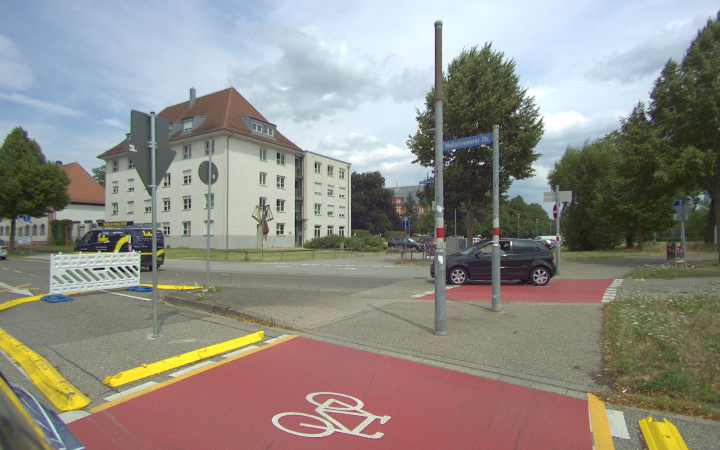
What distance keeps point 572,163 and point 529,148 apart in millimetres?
20342

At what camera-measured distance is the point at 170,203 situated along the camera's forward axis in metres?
42.4

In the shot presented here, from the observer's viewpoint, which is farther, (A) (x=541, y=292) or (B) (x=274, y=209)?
(B) (x=274, y=209)

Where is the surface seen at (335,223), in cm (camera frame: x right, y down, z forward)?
(-354, -24, 5421)

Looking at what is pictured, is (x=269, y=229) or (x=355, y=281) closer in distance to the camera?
(x=355, y=281)

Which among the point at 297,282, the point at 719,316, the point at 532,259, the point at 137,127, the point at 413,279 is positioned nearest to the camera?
the point at 137,127

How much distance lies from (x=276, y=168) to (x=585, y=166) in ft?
103

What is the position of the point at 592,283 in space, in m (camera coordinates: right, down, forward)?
(7.60, 1.85, 12.81)

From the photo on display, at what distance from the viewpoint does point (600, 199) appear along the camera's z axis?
31710 millimetres

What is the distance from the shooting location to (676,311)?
6.89 m

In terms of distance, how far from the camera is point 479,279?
12.0 m

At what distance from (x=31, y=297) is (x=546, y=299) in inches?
504

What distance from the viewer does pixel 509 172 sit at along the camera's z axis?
68.5ft

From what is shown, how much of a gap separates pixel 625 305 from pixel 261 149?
3993 centimetres

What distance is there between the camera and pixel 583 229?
41.1 metres

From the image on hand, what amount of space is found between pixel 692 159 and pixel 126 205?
5297cm

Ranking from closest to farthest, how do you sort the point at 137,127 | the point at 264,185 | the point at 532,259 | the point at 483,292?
the point at 137,127 → the point at 483,292 → the point at 532,259 → the point at 264,185

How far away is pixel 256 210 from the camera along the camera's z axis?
41.5m

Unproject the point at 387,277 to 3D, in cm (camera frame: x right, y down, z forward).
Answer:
(110, 202, 1531)

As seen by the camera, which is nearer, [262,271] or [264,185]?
[262,271]

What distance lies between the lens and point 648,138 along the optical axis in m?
19.3

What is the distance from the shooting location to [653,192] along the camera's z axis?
20454mm

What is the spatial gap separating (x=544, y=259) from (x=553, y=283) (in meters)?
1.49
